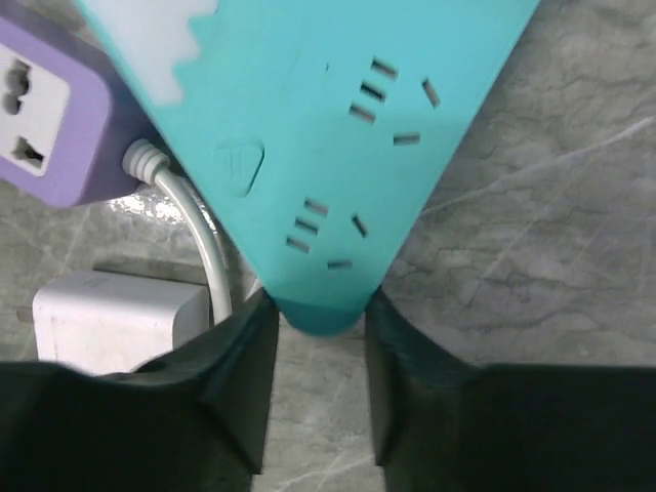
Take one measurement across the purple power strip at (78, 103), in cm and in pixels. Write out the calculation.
Physical span ≈ 5.9 cm
Edge pixels: (78, 39), (78, 204)
Span in pixels = 204 − 39 = 165 px
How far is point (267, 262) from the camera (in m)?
0.119
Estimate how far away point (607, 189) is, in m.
0.140
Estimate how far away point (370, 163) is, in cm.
10.7
